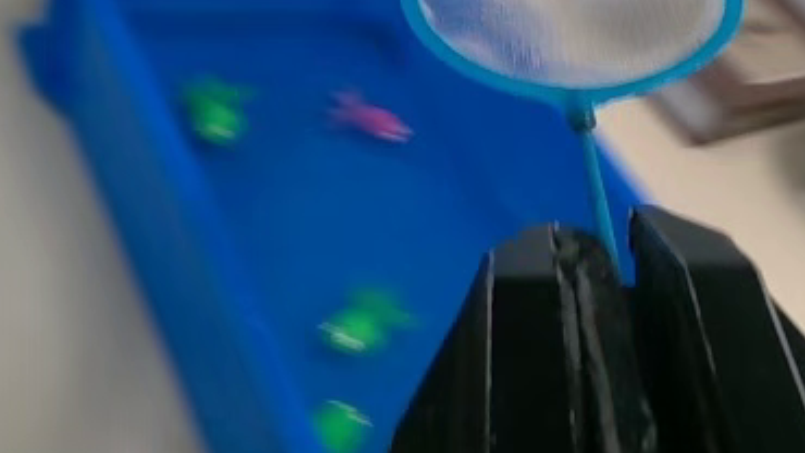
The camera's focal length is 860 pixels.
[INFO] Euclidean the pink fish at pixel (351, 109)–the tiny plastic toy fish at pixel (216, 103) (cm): 6.1
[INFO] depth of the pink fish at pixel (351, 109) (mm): 380
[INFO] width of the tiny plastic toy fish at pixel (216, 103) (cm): 2.4
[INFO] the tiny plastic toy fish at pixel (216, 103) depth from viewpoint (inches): 13.4
